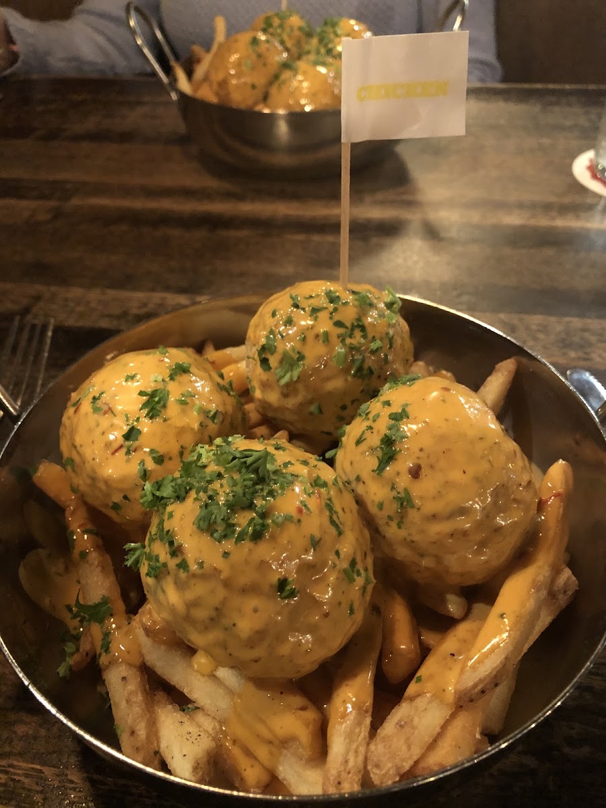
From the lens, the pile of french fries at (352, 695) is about 221 millimetres away.
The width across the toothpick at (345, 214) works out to 2 millimetres.
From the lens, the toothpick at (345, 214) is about 274 millimetres away.
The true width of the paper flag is 35 millimetres.
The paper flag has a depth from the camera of 246 millimetres.
